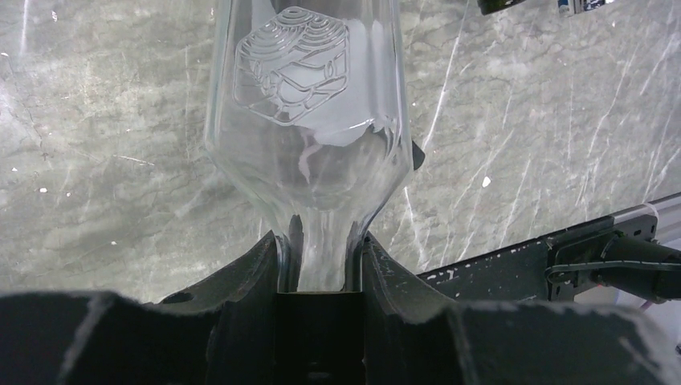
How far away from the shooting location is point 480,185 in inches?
12.49

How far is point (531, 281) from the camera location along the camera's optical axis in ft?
1.232

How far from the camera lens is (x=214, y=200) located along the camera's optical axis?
0.223 m

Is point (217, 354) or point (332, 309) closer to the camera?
point (217, 354)

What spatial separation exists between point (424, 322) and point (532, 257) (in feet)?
1.260

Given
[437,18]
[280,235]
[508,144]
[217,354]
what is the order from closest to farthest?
[217,354] < [280,235] < [437,18] < [508,144]

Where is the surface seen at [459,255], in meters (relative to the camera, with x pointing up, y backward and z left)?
(-0.057, -0.325, -0.113)

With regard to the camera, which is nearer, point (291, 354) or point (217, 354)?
point (217, 354)

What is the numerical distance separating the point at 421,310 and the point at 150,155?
0.627 feet

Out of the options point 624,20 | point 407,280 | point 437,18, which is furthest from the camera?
point 624,20

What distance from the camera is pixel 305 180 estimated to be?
0.360 feet

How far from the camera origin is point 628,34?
36.2 cm

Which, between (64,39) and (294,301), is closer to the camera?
(294,301)

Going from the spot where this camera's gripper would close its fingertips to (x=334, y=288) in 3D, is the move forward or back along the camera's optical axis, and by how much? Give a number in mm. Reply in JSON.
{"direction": "back", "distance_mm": 34}

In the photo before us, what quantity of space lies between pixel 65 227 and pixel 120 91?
0.082m

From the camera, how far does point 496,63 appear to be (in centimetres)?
29.6

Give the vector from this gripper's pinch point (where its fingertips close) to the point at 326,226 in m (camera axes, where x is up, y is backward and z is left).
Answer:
(0.007, 0.033, -0.002)

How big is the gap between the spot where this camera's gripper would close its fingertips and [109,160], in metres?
0.137

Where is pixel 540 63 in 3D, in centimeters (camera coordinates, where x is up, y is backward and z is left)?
(12.1, -31.8, -18.6)

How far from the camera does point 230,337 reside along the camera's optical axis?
66 millimetres

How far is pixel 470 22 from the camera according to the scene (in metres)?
0.277

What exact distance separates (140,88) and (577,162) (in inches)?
16.08

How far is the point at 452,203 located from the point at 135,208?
0.801 ft

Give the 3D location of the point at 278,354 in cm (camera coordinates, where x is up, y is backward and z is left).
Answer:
(-4.9, -10.5, 1.9)

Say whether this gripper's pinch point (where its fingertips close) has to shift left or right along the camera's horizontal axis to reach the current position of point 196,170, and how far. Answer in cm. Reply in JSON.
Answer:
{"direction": "left", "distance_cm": 8.3}

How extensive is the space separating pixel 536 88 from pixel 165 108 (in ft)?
1.027

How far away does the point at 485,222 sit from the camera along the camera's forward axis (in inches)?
12.99
